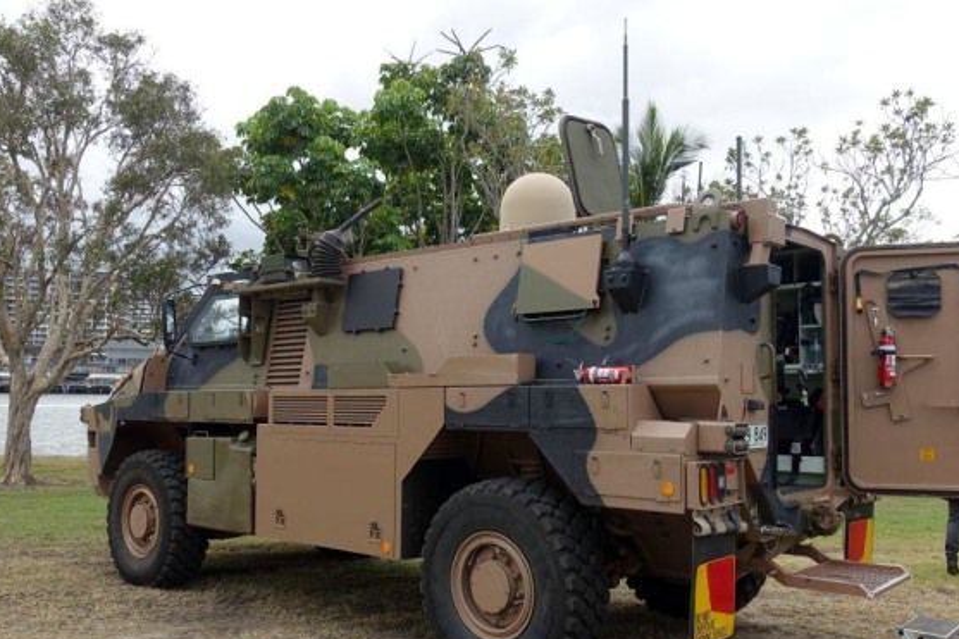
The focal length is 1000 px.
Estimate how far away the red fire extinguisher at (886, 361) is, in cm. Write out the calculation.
Opposite edges: (884, 328), (889, 389)
Real size ≈ 33.7 cm
Size in the image = √((889 - 884)² + (389 - 328)²) = 61 px
Depth = focal length · real size / size in the image = 1000 · 33.7 / 61 = 552.5 cm
